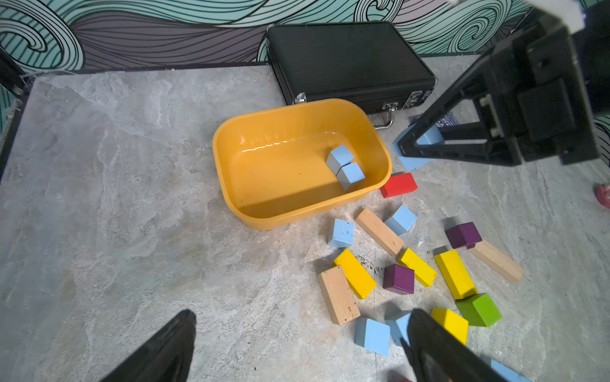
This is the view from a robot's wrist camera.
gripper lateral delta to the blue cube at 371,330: 3 inches right
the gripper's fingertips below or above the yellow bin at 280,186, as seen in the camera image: Below
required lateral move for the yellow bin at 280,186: Left
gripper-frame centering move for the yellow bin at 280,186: 1 inch left / 2 inches down
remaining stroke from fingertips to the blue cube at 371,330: 4 inches
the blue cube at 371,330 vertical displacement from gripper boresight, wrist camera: 6 inches down
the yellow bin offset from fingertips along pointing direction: 10 inches
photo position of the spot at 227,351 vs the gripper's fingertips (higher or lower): Lower
